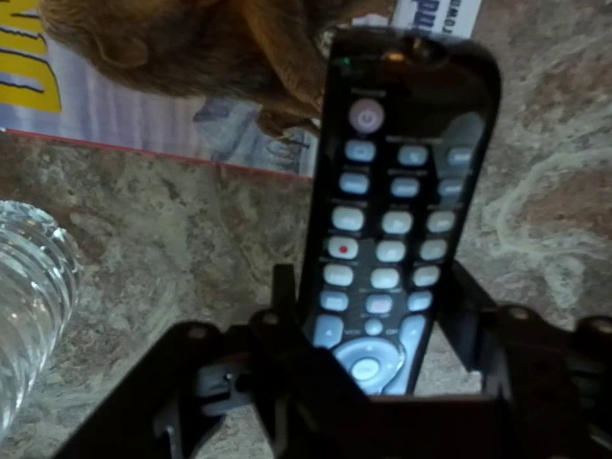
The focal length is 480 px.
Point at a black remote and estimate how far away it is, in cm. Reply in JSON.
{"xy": [412, 91], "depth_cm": 12.7}
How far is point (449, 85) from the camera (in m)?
0.128
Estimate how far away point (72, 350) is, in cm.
23.3
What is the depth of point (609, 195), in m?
0.222
